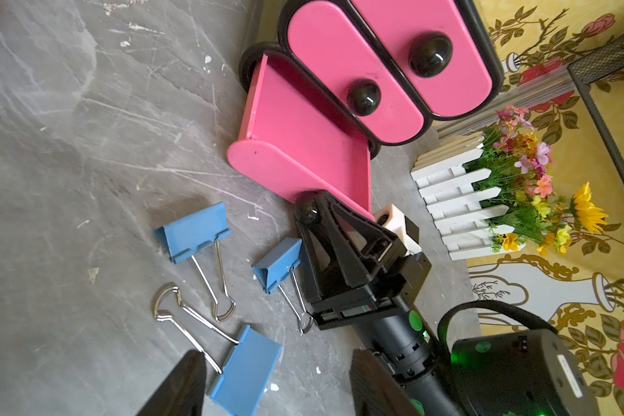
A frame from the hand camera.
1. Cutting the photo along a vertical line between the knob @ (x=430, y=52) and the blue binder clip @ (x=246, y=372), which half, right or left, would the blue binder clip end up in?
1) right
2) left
2)
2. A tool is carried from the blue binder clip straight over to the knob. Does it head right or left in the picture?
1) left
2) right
2)
